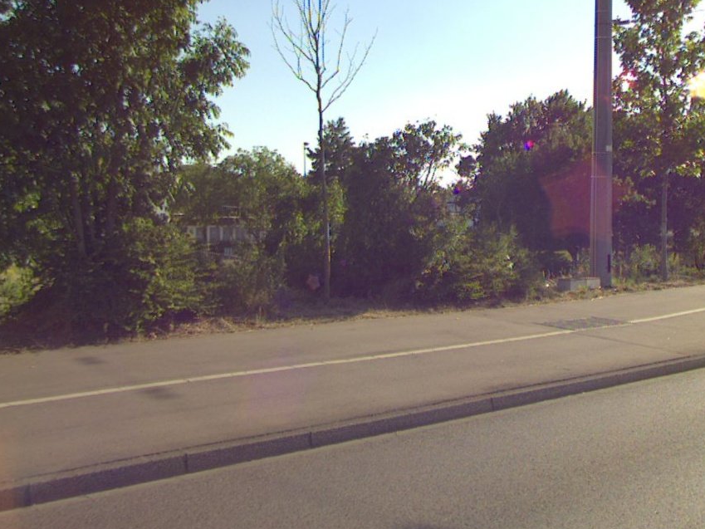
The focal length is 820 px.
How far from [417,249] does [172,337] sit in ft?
16.1

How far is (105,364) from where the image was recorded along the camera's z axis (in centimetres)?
818

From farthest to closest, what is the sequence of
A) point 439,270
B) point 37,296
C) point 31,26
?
point 439,270 → point 37,296 → point 31,26

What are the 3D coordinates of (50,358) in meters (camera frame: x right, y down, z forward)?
(-3.03, 0.91, 8.42)

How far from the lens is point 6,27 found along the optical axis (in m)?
9.03

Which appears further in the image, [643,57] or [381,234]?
[643,57]

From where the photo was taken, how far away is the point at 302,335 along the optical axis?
33.2 ft

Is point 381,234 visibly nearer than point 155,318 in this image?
No

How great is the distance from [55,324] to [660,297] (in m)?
11.1

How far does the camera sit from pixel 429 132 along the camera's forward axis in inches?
553

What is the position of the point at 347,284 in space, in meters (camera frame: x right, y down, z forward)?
(-0.07, 0.32, 13.81)

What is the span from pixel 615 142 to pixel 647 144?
81cm

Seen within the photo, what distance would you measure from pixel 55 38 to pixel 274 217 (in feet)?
29.7

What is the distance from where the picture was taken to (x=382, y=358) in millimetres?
8785

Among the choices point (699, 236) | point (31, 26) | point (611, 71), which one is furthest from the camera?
point (699, 236)

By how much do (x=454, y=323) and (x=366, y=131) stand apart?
4195mm

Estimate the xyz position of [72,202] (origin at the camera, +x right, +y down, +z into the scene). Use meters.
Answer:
(-3.48, -0.76, 10.35)

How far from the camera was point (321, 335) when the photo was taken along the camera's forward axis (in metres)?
10.2

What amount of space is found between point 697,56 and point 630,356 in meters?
13.8

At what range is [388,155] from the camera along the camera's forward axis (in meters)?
14.9

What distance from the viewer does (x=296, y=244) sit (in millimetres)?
14451

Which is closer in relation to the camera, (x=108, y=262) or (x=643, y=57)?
(x=108, y=262)

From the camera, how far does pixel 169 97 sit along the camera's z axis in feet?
36.5
